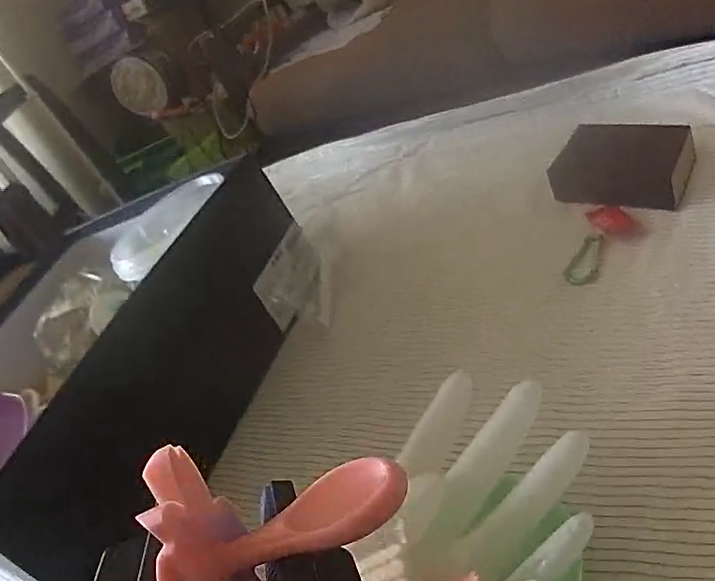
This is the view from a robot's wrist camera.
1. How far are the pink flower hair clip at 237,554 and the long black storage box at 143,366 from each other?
24.6 cm
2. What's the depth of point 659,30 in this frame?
78.5 cm
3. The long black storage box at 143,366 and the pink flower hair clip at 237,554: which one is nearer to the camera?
the pink flower hair clip
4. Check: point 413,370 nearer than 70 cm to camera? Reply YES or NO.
YES
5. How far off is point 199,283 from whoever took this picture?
35.9 cm
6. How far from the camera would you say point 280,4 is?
140.7 cm
